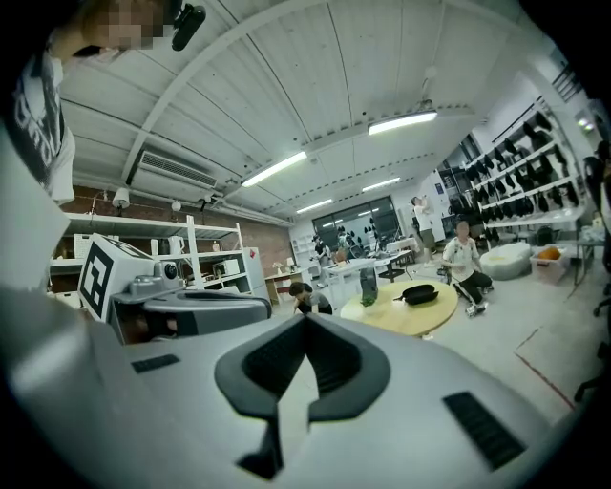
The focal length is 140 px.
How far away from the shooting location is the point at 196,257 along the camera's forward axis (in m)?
1.679

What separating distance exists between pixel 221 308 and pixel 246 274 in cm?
266.1

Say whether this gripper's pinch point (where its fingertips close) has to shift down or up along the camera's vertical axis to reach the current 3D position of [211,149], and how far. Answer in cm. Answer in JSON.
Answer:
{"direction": "up", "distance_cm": 141.8}

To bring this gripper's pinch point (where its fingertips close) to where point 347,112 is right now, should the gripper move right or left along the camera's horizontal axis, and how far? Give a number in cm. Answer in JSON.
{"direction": "right", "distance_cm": 62.0}

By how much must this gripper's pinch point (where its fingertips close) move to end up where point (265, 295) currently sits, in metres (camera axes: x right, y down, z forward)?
(-0.831, 1.113, 2.828)

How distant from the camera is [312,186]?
3874 mm

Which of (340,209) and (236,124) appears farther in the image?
(340,209)

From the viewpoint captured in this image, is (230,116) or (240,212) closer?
(230,116)

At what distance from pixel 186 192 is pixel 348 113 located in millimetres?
2899

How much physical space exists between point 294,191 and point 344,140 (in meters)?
2.153

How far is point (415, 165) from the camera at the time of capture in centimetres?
320.2

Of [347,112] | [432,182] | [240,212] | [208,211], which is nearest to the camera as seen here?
[347,112]

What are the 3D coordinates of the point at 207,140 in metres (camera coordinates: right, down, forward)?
(-1.342, -1.393, 1.522)

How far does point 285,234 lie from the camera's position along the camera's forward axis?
5845 millimetres

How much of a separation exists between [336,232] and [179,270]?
14.030ft

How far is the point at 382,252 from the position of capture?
7.808ft

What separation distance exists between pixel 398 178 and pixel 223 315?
4.859m

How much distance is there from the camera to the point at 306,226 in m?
4.930

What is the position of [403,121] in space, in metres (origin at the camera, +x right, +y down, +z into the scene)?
(1.399, -1.702, 1.443)

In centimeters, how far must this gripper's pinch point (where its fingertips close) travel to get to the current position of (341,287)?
179.0

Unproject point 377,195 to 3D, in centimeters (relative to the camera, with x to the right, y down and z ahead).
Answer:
(257.4, -163.7, 464.6)

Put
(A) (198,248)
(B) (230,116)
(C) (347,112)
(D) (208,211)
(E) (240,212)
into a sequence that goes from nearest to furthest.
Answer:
1. (B) (230,116)
2. (C) (347,112)
3. (A) (198,248)
4. (D) (208,211)
5. (E) (240,212)

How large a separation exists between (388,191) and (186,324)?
19.017ft

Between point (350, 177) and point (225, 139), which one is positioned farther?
point (350, 177)

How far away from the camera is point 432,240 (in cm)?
274.6

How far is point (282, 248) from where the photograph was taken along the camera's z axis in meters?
5.291

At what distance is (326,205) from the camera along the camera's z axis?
4869mm
